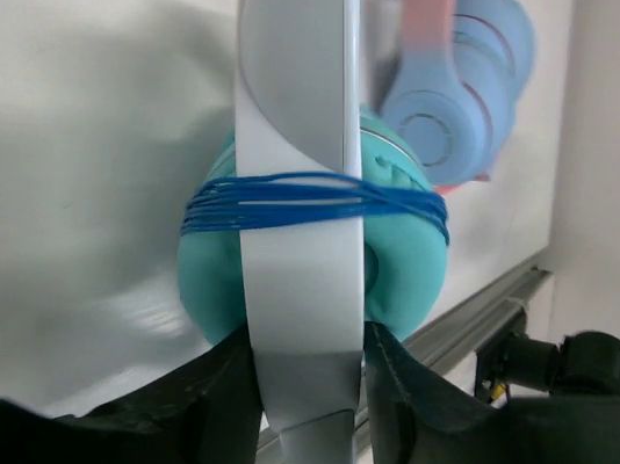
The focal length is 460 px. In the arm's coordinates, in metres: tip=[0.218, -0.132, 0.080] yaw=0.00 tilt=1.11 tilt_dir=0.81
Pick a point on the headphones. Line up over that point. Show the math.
Headphones: pixel (468, 53)
Going straight down, the gripper lands at: (179, 299)
Offset right in the picture ≈ 0.147 m
Offset up in the picture ≈ 0.121 m
Picture right, in the arm's axes = (cos(yaw), sin(yaw)) = (cos(0.00), sin(0.00)) = (1.000, 0.000)
Picture up, in the arm's axes = (-sin(yaw), cos(yaw)) = (0.000, 1.000)
Move = offset right * picture right + offset up * picture up = 0.147 * (1.000, 0.000) + 0.121 * (0.000, 1.000) = (0.147, 0.121) m
New position = tip + move = (0.218, -0.132) + (0.147, 0.121) = (0.365, -0.011) m
Distance to move = sqrt(0.147^2 + 0.121^2) = 0.190 m
Lined up before moving (within 0.02 m)? 0.190 >= 0.02, so no
